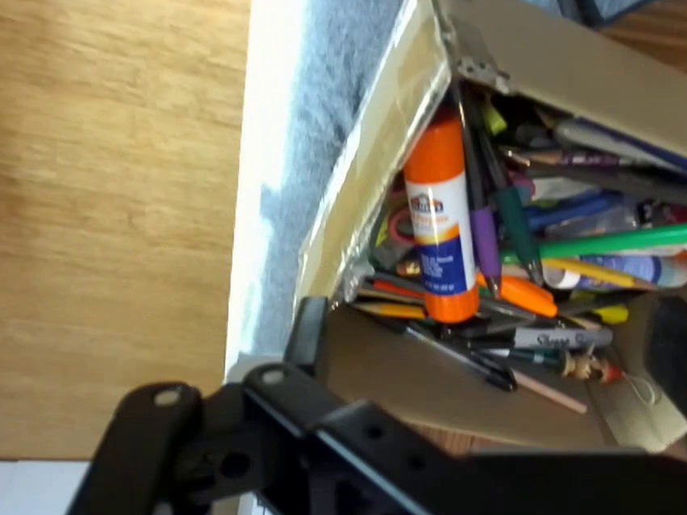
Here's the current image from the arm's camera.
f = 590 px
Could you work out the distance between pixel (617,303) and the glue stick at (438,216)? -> 17.5cm.
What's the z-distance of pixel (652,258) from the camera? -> 31.6cm.
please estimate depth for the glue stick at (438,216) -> 25.9cm.
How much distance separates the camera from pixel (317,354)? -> 12.9cm.
